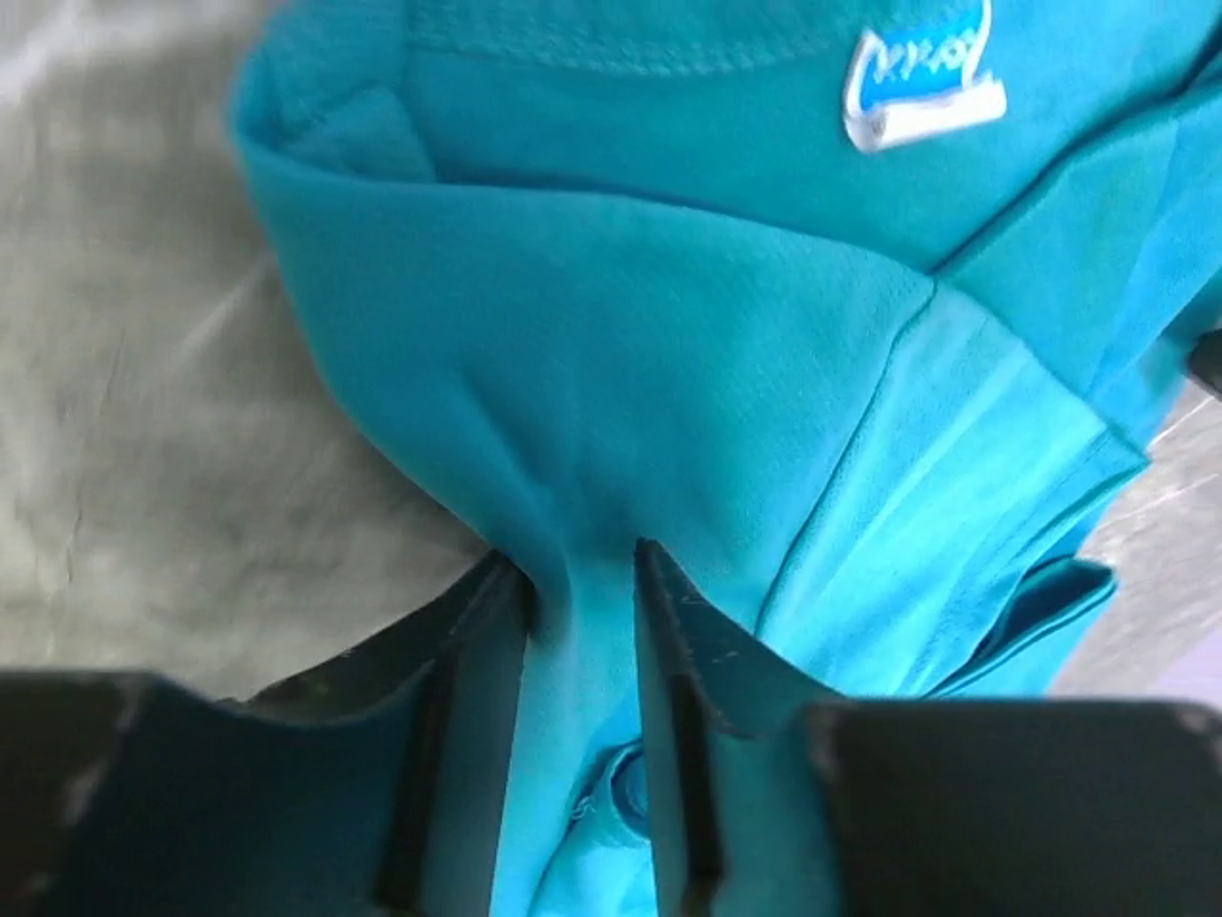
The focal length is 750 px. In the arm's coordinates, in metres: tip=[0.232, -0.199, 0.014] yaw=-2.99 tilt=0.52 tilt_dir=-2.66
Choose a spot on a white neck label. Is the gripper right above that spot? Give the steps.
White neck label: at (921, 90)
Going straight down, the gripper lands at: (578, 552)
Offset right in the picture ≈ 0.064 m
Offset up in the picture ≈ 0.078 m
Picture right, in the arm's axes = (cos(yaw), sin(yaw)) = (cos(-2.99), sin(-2.99)) = (-0.989, -0.151)
Picture up, in the arm's axes = (-sin(yaw), cos(yaw)) = (0.151, -0.989)
Move = offset right × picture right + offset up × picture up = 0.064 × (-0.989, -0.151) + 0.078 × (0.151, -0.989) = (-0.052, -0.087) m
New position = tip + move = (0.232, -0.199) + (-0.052, -0.087) = (0.180, -0.286) m
Distance to move = √((-0.052)² + (-0.087)²) = 0.101 m
Lined up (within 0.02 m)? 0.101 ≥ 0.02, so no
